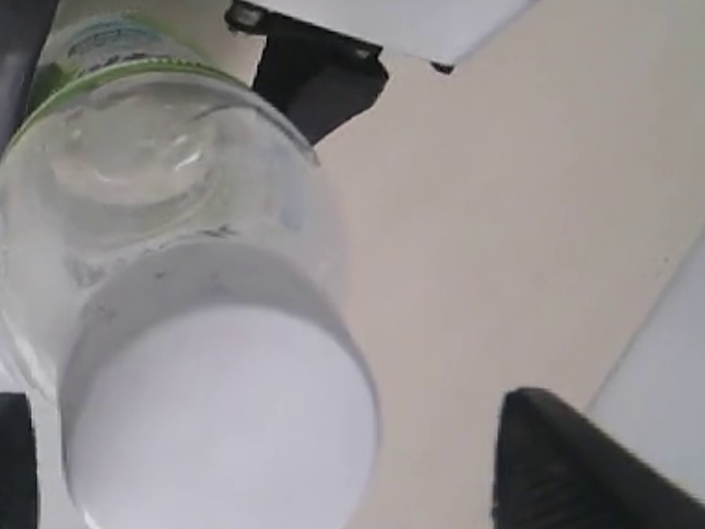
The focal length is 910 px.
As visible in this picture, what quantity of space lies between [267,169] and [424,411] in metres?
0.325

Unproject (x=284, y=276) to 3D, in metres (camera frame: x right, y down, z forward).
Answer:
(-0.009, 0.002, 0.118)

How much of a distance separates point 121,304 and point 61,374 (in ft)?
0.037

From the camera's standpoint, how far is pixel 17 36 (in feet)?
0.737

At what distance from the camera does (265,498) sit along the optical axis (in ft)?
0.369

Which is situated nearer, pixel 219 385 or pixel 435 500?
pixel 219 385

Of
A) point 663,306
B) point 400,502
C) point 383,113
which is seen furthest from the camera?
point 663,306

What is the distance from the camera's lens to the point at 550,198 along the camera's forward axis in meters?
0.459

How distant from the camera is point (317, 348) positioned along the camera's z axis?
11.2cm

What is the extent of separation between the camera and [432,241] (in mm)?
425

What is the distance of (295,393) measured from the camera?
0.366 feet

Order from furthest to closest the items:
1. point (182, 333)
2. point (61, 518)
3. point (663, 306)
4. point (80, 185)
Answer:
point (663, 306), point (61, 518), point (80, 185), point (182, 333)

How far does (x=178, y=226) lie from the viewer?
13.2 cm

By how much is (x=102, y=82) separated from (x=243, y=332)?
0.257ft

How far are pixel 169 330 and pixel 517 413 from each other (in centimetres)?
4.3

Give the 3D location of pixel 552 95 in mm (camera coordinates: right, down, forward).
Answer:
(93, -79, 435)

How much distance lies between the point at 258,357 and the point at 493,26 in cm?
10.1

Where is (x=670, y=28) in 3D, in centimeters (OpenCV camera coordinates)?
(15.6, -11.7, 46.4)

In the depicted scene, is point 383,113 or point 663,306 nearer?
point 383,113

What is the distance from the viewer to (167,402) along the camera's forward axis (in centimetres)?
10.6

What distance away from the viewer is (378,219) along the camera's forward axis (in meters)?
0.403

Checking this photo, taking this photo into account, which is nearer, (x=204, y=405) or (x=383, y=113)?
(x=204, y=405)

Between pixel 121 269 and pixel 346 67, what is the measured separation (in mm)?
145
